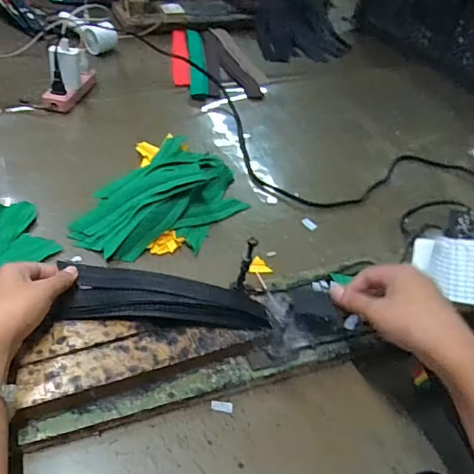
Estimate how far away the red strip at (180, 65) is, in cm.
96.7
